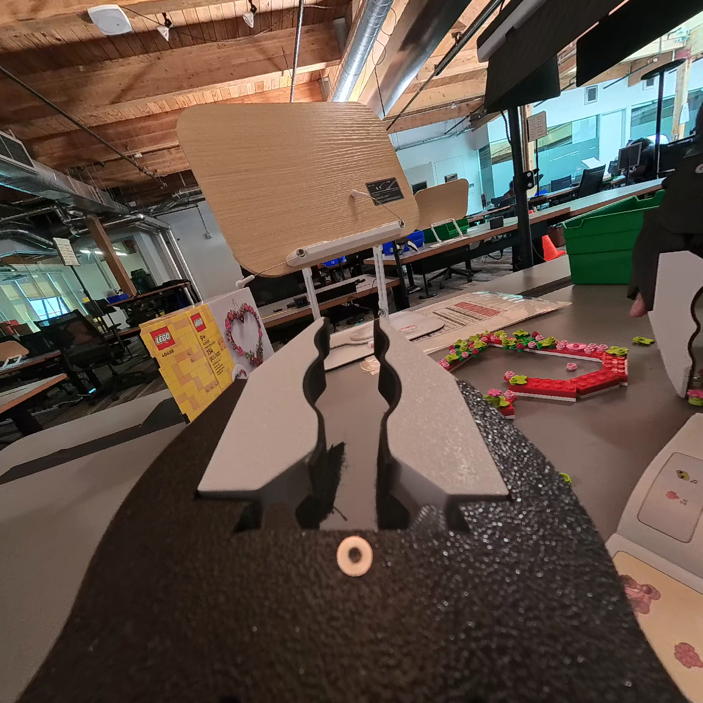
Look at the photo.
Which is nearer to the camera, would you say: pixel x=202, y=478 or pixel x=571, y=469?
Answer:
pixel x=202, y=478
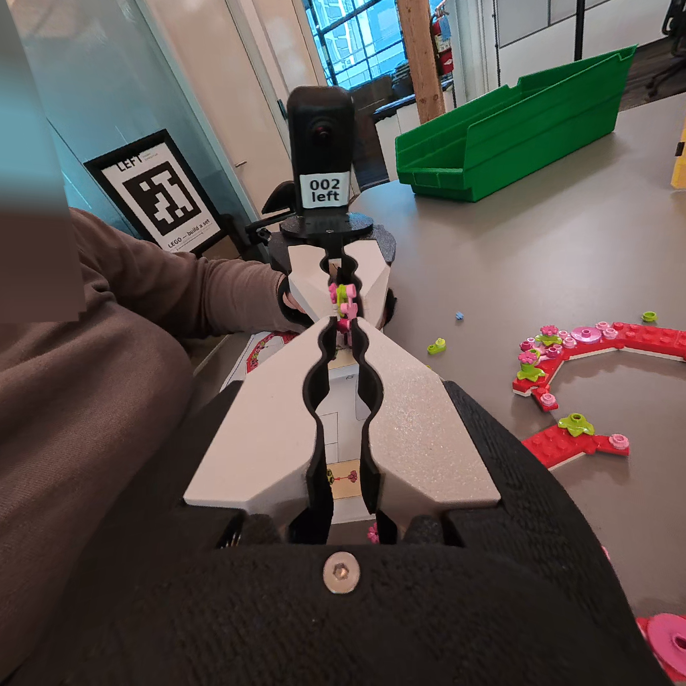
Which is nearer to the camera, would you say: pixel x=472, y=426 or pixel x=580, y=241?
Answer:
pixel x=472, y=426
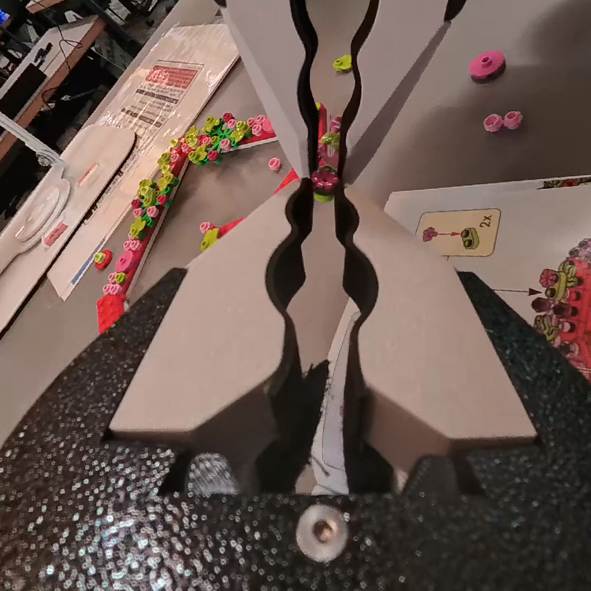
Which is nearer to the camera, would you say: pixel x=513, y=404 or pixel x=140, y=84?
Answer:
pixel x=513, y=404
